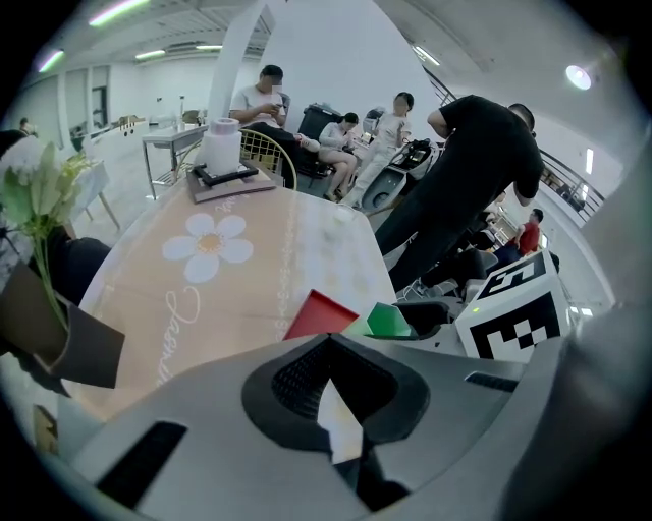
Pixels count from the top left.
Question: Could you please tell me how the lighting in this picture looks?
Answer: Bright indoor lighting

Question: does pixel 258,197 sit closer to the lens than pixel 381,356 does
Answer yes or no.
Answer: no

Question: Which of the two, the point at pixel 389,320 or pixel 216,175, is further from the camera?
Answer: pixel 216,175

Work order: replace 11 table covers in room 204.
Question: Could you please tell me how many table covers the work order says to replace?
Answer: 11 table covers

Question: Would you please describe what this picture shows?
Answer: A wide-angle view from a gripper shows a table with a peach-coloured, flower-patterned cover in a white room, with several people sitting or standing nearby and a bouquet at the left.

